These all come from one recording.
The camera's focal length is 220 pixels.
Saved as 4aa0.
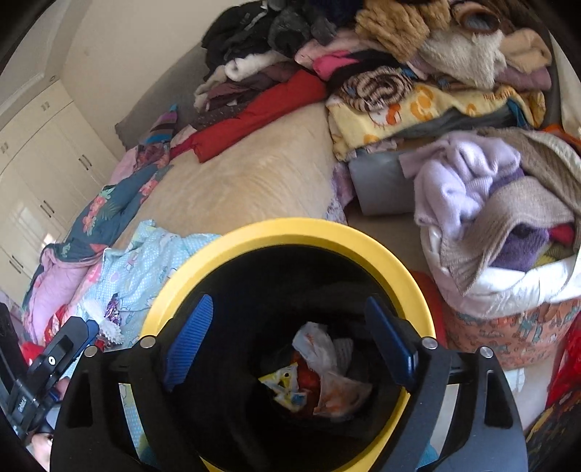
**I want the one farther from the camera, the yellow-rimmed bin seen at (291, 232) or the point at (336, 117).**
the point at (336, 117)

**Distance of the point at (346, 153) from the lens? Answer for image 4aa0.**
approximately 0.645 metres

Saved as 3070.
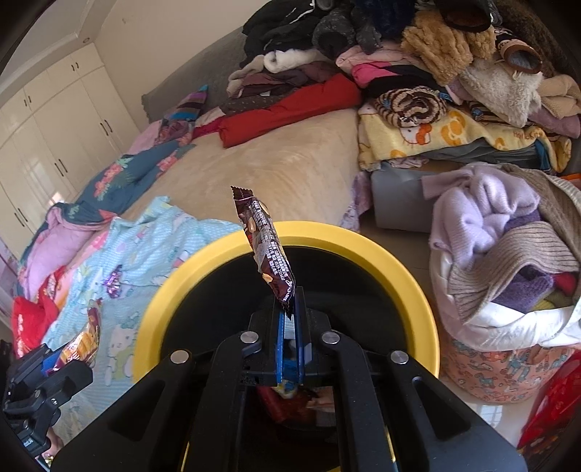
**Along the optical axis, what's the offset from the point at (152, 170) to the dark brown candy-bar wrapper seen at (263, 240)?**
approximately -0.780 metres

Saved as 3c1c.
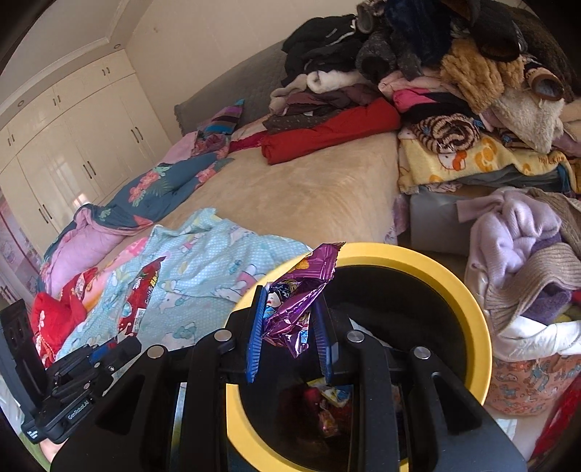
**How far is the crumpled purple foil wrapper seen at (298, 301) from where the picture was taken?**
approximately 0.112 metres

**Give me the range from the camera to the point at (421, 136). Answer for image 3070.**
approximately 0.499 metres

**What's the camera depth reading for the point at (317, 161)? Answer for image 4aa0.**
approximately 0.601 metres

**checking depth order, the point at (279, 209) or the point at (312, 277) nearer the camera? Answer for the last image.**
the point at (312, 277)

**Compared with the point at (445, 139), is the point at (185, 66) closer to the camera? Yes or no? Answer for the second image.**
no

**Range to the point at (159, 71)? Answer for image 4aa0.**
approximately 1.243 metres

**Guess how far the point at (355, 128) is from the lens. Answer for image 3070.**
approximately 0.638 metres

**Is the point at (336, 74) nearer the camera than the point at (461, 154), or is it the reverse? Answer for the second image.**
the point at (461, 154)

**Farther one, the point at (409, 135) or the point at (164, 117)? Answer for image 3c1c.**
the point at (164, 117)

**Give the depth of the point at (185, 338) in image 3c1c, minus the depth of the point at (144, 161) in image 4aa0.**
-0.790 metres

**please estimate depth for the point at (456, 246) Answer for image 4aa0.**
approximately 0.272 metres

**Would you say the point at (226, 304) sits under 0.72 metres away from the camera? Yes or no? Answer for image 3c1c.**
yes

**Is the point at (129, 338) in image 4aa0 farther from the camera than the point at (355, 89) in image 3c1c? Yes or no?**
no

